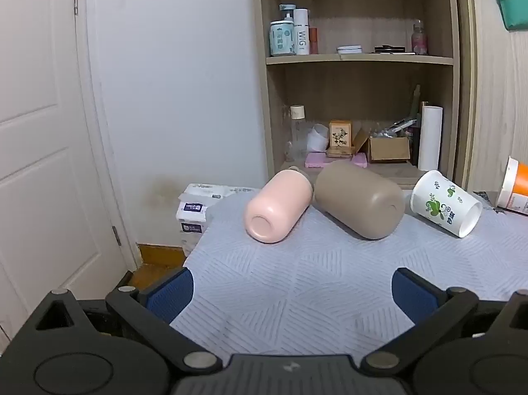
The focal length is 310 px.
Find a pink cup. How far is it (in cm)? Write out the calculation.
Location: (277, 205)
Edge pixels: (261, 189), (295, 224)
Apparent size = √((295 − 261)² + (224 − 189)²) = 49 px
True size ≈ 5.9 cm
Depth = focal length × true size / apparent size = 310 × 5.9 / 49 = 37.3 cm
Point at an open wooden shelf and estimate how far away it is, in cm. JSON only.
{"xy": [358, 58], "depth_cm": 65.9}
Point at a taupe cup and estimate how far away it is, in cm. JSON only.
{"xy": [360, 199], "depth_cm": 34.6}
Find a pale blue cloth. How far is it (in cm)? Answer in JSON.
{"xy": [327, 282], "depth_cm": 30.0}
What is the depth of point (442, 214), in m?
0.35
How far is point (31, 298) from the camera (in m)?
0.80
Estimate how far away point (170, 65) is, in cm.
108.4
